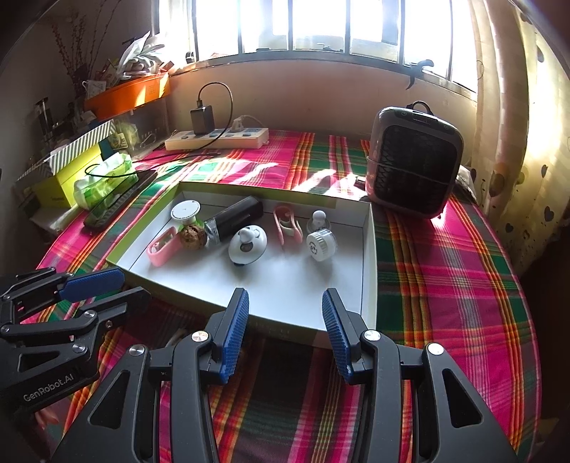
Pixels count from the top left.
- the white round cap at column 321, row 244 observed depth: 188 millimeters
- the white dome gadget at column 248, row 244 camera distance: 195 millimeters
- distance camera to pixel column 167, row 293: 150 millimeters
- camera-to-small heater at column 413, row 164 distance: 207 millimeters
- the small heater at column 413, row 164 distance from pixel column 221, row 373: 258 millimeters
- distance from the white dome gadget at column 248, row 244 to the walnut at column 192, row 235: 57 millimeters
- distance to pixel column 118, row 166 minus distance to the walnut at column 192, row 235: 121 millimeters
